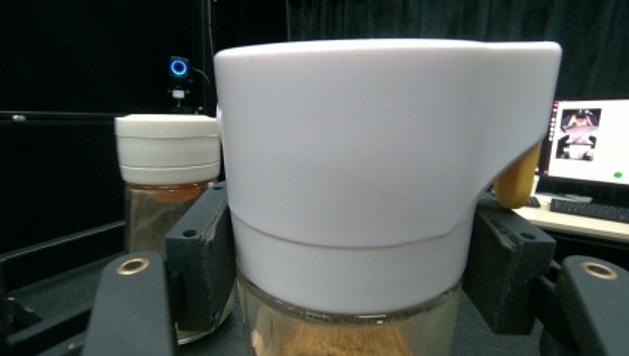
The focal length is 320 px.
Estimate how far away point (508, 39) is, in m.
2.258
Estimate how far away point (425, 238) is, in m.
0.062
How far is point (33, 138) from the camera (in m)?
0.809
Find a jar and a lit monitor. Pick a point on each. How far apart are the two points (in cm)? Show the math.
Jar: at (356, 171), depth ≈ 5.4 cm
Lit monitor: at (589, 140), depth ≈ 154.0 cm
Offset in the image plane ≈ 133.2 cm
Depth offset = 154.0 - 5.4 = 148.6 cm
Distance = √(offset in the image plane² + depth offset²) = √(133.2² + 148.6²) = 199.6 cm
